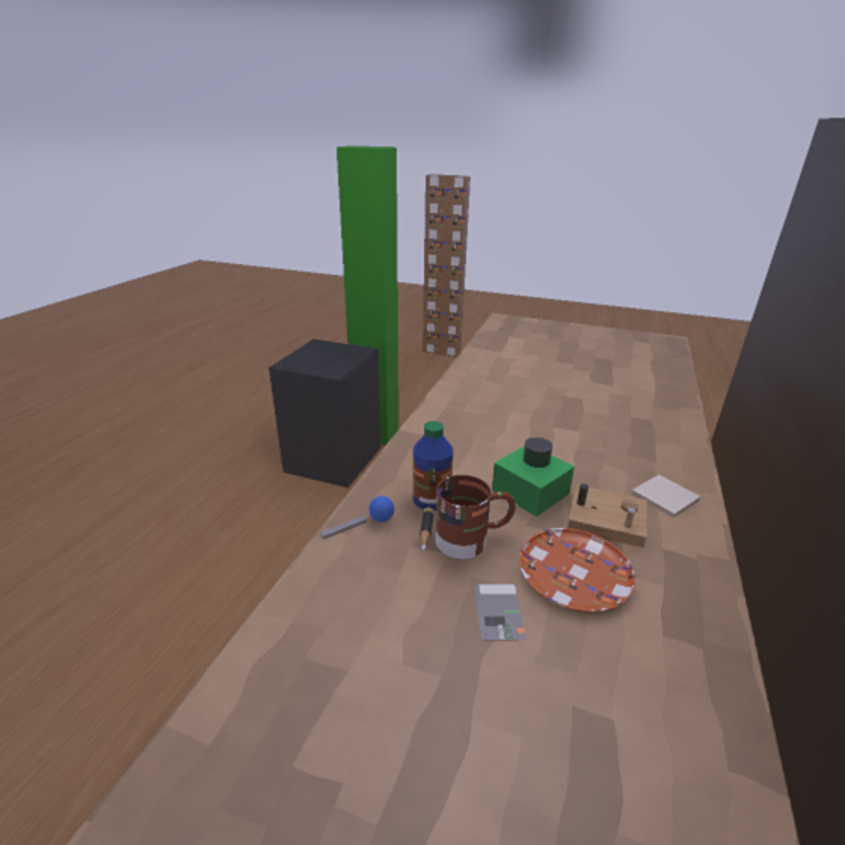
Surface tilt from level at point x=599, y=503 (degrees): 1
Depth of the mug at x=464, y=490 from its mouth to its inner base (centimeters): 8.8
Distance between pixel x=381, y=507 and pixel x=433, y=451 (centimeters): 11.5
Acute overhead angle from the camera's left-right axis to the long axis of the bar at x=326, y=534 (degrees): 34
